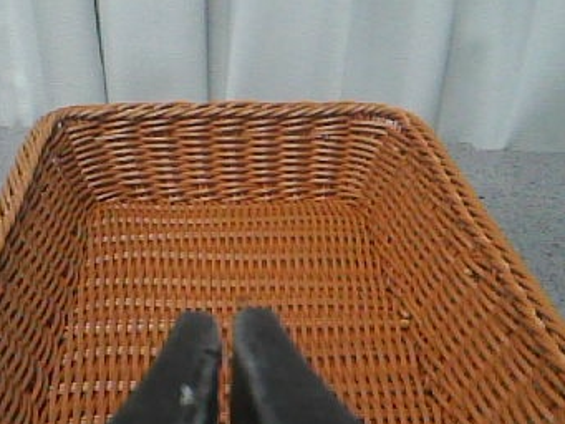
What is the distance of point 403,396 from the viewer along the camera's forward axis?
0.365 metres

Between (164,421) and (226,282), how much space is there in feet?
1.173

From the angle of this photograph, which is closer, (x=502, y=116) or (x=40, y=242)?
(x=40, y=242)

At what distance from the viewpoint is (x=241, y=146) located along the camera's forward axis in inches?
20.40

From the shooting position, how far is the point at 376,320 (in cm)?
41.1

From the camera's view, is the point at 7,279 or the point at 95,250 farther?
the point at 95,250

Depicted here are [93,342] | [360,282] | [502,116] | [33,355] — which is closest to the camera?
[33,355]

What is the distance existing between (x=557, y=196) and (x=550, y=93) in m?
0.089

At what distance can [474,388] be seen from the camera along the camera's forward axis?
34.4 centimetres

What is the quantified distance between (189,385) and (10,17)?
1.876 ft

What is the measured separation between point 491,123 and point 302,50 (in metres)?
0.163

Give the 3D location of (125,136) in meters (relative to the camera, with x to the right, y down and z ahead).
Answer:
(-0.099, -0.047, 0.508)

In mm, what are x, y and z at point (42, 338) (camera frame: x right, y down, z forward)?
(-109, 58, 369)

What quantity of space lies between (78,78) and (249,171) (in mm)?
182

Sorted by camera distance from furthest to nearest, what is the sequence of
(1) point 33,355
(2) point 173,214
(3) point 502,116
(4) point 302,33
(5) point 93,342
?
1. (3) point 502,116
2. (4) point 302,33
3. (2) point 173,214
4. (5) point 93,342
5. (1) point 33,355

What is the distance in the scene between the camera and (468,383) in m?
0.349

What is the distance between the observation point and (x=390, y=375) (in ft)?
1.233

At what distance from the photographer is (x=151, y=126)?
1.672 ft

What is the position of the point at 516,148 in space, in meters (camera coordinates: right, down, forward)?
(0.184, -0.051, 0.661)

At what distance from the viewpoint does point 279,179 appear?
0.525m

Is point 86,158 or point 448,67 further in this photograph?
point 448,67

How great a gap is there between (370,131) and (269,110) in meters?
0.065

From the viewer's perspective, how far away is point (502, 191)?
591mm
